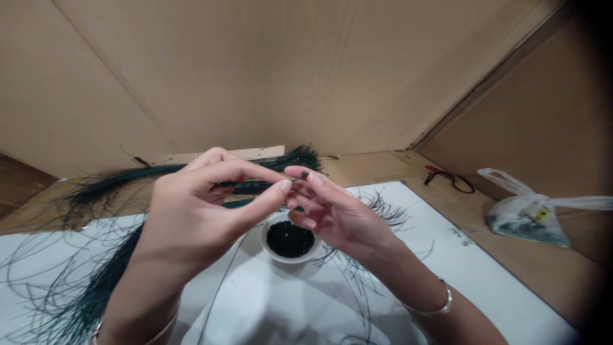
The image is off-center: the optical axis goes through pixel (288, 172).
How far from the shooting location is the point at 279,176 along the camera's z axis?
12.0 cm

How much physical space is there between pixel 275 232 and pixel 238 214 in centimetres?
25.6

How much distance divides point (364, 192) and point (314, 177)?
370 mm

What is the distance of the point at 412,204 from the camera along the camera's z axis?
1.337 feet

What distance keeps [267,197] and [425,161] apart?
2.264 feet

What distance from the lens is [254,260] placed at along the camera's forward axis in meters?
0.29

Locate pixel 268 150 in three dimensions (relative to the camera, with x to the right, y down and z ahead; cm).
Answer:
(-7.0, -10.6, 54.3)

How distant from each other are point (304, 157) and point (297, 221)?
34.6cm

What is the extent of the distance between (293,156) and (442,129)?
1.692ft

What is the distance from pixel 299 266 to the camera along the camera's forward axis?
288 mm

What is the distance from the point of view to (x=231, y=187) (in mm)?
127

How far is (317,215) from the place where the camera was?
173 mm

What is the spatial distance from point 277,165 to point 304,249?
28.6cm

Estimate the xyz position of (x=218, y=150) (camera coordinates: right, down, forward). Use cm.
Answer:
(-5.6, -2.4, 12.4)

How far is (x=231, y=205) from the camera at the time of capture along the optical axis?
388 mm

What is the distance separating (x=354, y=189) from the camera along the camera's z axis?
0.44m

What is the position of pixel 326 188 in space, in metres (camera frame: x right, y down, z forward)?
(0.034, 0.018, 0.134)

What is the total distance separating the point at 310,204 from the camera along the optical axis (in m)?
0.18
